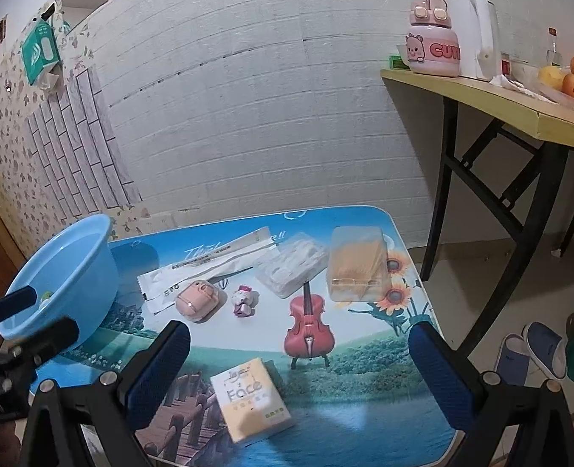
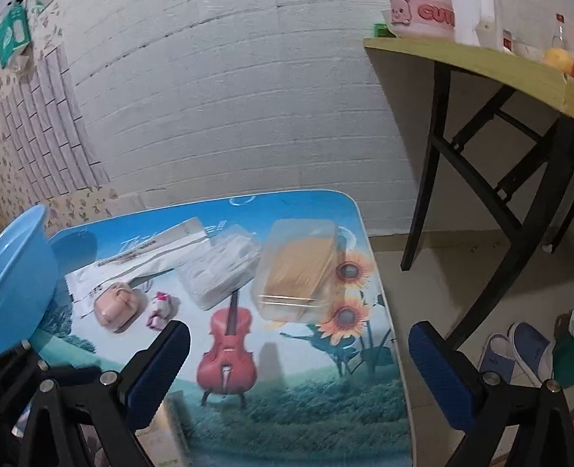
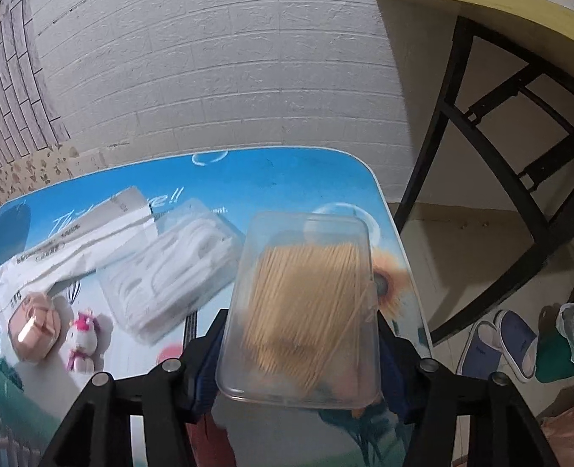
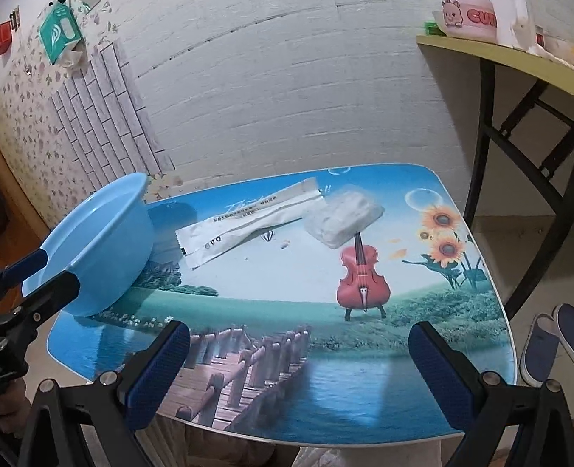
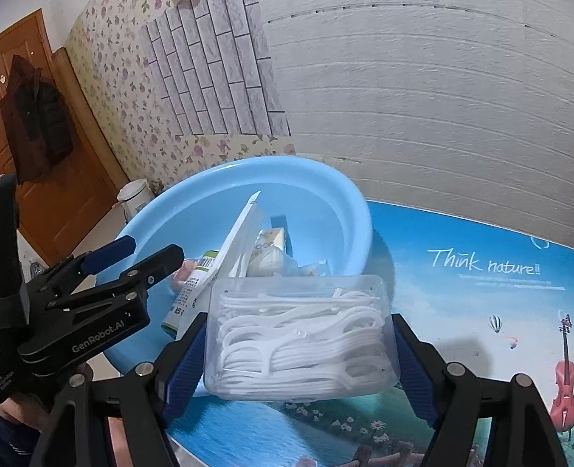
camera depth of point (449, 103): 503mm
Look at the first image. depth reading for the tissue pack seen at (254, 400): 160mm
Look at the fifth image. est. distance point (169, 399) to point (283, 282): 72mm
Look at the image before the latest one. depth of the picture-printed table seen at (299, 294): 229mm
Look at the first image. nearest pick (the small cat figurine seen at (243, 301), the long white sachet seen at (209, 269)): the small cat figurine
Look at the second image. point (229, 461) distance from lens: 112mm
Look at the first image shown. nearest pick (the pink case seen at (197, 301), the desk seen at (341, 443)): the desk
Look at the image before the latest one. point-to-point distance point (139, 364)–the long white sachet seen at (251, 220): 241mm
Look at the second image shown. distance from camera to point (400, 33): 291mm
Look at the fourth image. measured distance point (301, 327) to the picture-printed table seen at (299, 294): 35mm
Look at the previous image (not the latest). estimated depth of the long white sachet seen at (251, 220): 303mm
